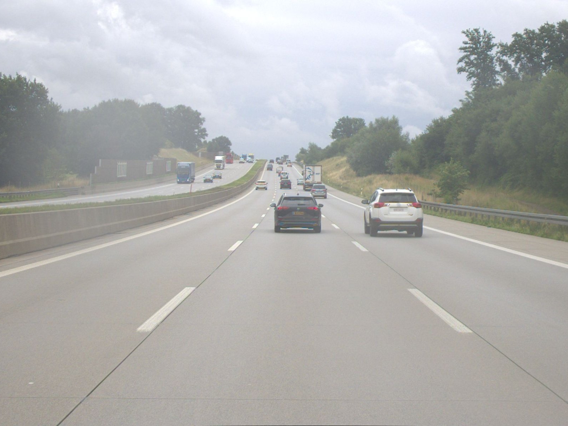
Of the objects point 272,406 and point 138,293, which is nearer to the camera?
point 272,406

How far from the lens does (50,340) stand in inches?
490

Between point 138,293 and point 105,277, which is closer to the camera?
point 138,293

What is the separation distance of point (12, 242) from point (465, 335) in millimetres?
16789

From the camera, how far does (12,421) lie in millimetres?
8073

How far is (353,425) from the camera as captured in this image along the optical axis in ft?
26.5

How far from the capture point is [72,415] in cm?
821

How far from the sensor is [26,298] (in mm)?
17048

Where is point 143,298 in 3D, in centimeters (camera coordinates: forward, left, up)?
(1739, 200, -121)

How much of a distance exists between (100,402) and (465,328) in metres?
5.90

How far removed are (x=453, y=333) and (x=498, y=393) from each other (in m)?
3.85

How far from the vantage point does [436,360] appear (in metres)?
11.1

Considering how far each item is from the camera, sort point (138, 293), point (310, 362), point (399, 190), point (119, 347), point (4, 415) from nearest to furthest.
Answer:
point (4, 415) → point (310, 362) → point (119, 347) → point (138, 293) → point (399, 190)

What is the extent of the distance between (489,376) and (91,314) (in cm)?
640

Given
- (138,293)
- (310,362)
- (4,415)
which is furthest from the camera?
(138,293)

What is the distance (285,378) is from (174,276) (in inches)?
466

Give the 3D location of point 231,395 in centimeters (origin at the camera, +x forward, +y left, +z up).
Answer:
(918, 40, -137)

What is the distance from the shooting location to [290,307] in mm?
15986

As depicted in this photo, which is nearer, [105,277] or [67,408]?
[67,408]

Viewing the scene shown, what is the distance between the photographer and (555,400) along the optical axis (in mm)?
9108

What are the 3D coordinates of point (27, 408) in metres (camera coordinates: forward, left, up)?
(8.56, 1.80, -1.36)

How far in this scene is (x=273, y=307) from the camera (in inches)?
634

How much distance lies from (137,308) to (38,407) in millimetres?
7181
